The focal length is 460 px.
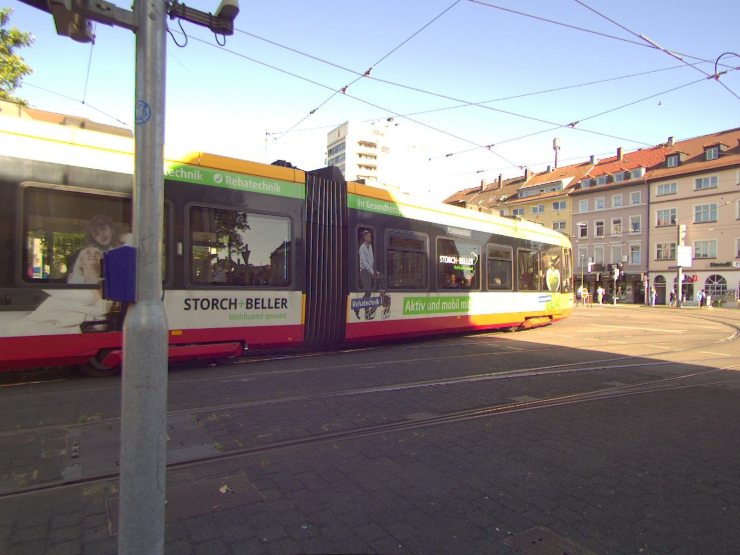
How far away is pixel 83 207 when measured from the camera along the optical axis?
782cm

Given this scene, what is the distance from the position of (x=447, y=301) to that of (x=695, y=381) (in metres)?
5.20

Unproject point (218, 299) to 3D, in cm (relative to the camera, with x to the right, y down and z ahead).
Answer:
(-237, 32, 696)

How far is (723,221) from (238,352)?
193ft

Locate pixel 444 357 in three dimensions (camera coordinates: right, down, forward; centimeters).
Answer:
(132, 137, 821)

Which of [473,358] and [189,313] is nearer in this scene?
[189,313]

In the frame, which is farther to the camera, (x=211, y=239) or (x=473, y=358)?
(x=473, y=358)

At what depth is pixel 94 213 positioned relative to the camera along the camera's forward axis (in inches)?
314

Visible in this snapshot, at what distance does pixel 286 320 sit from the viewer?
7.74m

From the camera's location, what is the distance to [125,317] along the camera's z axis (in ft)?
19.4

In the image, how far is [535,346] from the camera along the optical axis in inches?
399

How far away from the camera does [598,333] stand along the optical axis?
13293 mm

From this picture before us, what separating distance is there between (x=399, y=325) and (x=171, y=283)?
491 centimetres

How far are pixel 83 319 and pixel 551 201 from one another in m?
71.1

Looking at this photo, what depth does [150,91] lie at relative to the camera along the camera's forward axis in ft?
5.20

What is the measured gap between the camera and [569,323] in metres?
16.4

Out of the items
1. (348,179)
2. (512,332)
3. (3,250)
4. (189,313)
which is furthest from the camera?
(512,332)

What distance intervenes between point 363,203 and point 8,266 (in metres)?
5.74

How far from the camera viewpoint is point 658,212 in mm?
55956

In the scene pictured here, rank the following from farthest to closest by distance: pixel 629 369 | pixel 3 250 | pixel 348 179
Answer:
1. pixel 348 179
2. pixel 629 369
3. pixel 3 250

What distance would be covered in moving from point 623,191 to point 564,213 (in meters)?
8.11

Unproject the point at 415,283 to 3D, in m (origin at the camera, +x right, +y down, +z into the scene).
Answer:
(1.14, 0.15, 11.66)

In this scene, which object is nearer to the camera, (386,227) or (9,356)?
(9,356)
